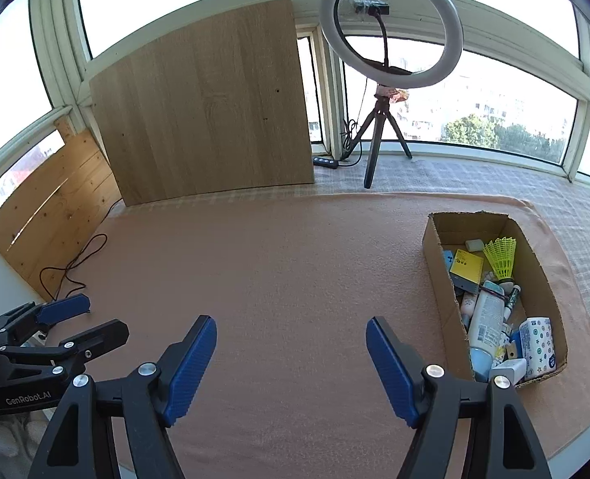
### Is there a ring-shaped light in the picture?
Yes, there is.

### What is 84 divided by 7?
84 divided by 7 is 12.

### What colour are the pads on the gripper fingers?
Blue.

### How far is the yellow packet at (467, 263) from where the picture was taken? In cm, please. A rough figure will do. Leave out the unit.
31

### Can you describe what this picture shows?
Black robot grippers reach over a pinkish-beige cloth with an open box of assorted items on the right, and a tripod stands by the windows behind.

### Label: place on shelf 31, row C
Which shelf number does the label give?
The label gives shelf 31.

